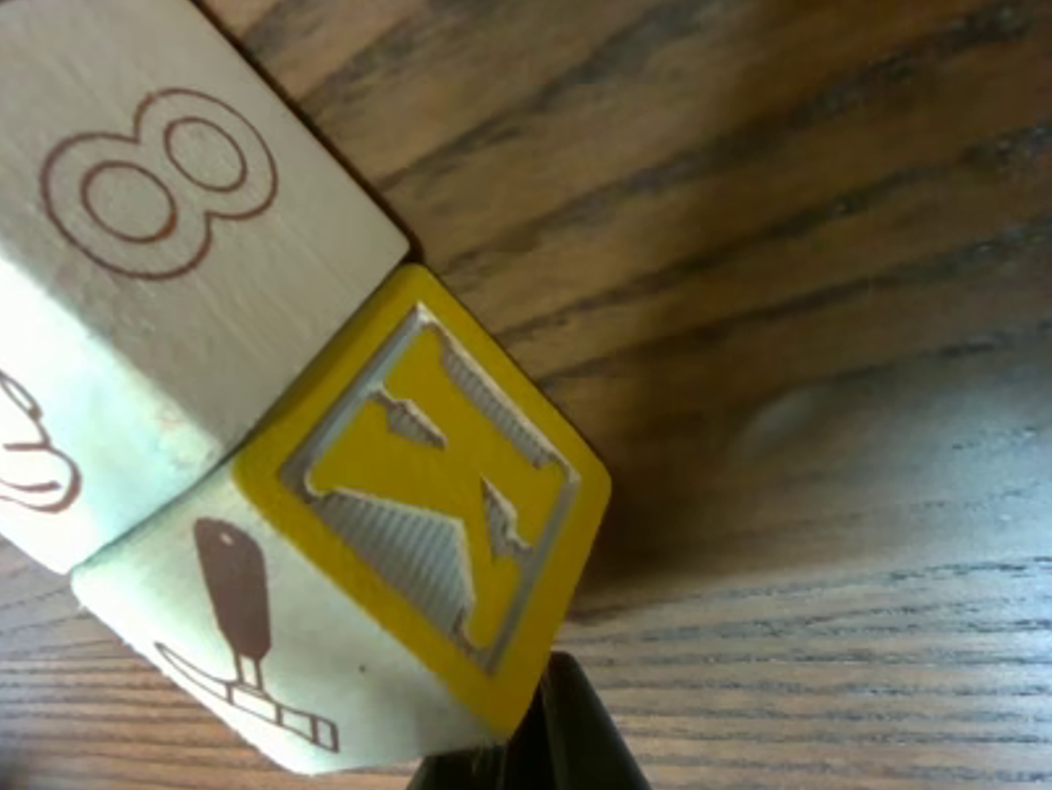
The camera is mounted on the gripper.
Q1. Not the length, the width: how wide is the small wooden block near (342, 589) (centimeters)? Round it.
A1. About 4 cm, judging by the image.

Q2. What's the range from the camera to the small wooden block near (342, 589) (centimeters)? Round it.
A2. About 6 cm.

